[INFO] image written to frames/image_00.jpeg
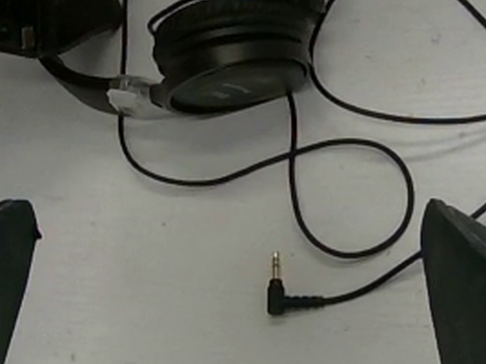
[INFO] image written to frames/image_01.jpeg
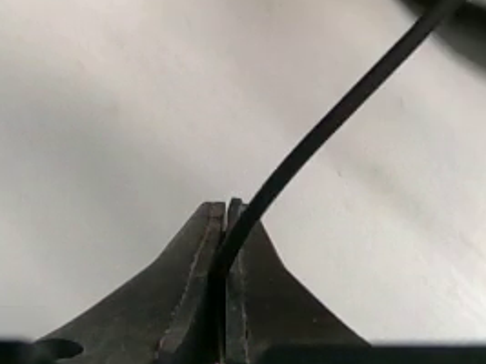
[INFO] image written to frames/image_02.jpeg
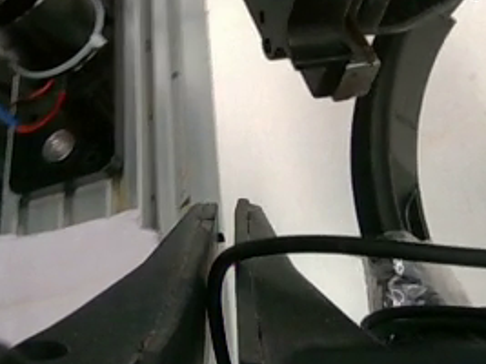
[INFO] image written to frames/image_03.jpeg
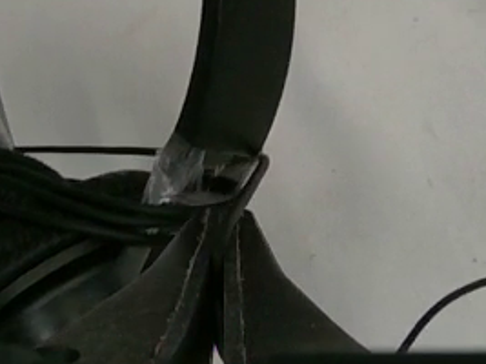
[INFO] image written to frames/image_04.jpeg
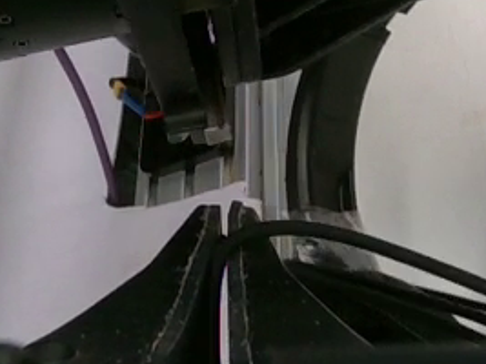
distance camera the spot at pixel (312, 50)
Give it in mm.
198
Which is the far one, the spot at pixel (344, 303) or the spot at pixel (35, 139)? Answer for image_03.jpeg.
spot at pixel (35, 139)
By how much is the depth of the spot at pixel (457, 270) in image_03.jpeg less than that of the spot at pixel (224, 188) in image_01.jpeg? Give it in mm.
64
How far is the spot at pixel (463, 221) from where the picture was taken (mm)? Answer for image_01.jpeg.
358
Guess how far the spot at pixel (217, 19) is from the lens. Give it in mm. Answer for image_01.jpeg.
413
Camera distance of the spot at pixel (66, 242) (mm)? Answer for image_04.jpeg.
505
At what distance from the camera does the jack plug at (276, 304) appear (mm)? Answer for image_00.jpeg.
300
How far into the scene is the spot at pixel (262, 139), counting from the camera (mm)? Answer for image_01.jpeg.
379
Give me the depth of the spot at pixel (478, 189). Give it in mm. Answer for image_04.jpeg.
346
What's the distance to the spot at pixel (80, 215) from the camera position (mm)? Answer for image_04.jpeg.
509
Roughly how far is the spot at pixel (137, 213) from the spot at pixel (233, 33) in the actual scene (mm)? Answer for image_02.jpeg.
118
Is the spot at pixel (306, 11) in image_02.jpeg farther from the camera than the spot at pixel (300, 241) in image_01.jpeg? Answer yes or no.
No
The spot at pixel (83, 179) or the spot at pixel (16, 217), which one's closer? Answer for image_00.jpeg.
spot at pixel (16, 217)
